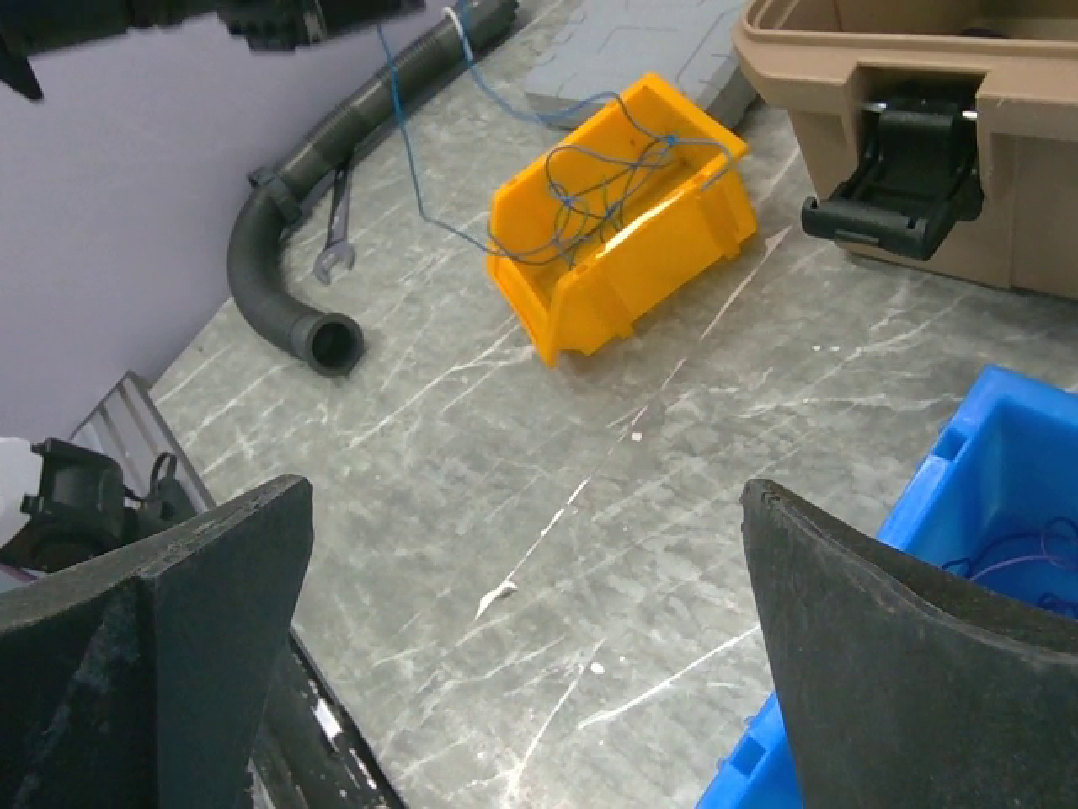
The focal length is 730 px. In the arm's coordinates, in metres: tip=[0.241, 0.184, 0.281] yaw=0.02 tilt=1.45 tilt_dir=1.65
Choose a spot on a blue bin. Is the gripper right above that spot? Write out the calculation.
Blue bin: at (1041, 455)
Going straight down, the gripper lands at: (793, 709)
Error right in the image: about 0.124 m
Error up in the image: about 0.070 m
Image right, in the arm's axes = (cos(yaw), sin(yaw)) = (cos(0.02), sin(0.02)) = (1.000, 0.020)
Image up, in the arm's axes = (-sin(yaw), cos(yaw)) = (-0.020, 1.000)
Move = error right * image right + error up * image up = 0.124 * (1.000, 0.020) + 0.070 * (-0.020, 1.000) = (0.123, 0.072) m
Goal = tip + move = (0.241, 0.184) + (0.123, 0.072) = (0.364, 0.256) m
Distance to move = sqrt(0.123^2 + 0.072^2) = 0.143 m
Lined up (within 0.02 m)? 0.143 >= 0.02, so no
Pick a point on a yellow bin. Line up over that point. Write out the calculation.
Yellow bin: at (581, 282)
Going straight down, the gripper lands at: (793, 709)
Error right in the image: about -0.071 m
Error up in the image: about 0.238 m
Image right, in the arm's axes = (cos(yaw), sin(yaw)) = (cos(0.02), sin(0.02)) = (1.000, 0.020)
Image up, in the arm's axes = (-sin(yaw), cos(yaw)) = (-0.020, 1.000)
Move = error right * image right + error up * image up = -0.071 * (1.000, 0.020) + 0.238 * (-0.020, 1.000) = (-0.076, 0.237) m
Goal = tip + move = (0.241, 0.184) + (-0.076, 0.237) = (0.165, 0.421) m
Distance to move = sqrt((-0.076)^2 + 0.237^2) = 0.249 m
Lined up already (within 0.02 m)? 0.249 >= 0.02, so no
